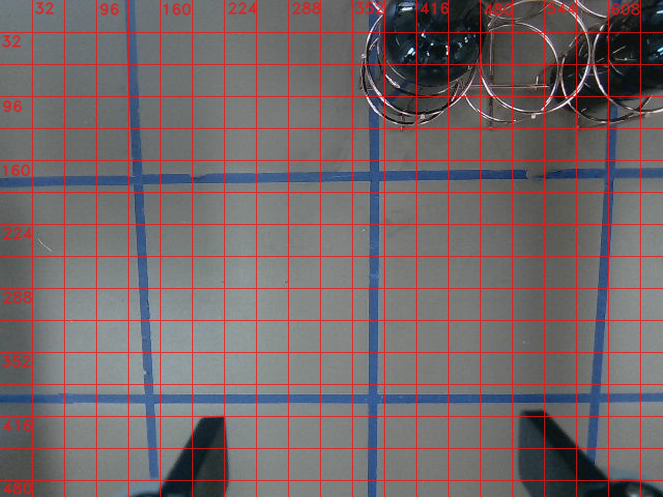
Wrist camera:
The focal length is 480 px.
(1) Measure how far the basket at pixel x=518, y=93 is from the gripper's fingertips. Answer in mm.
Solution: 415 millimetres
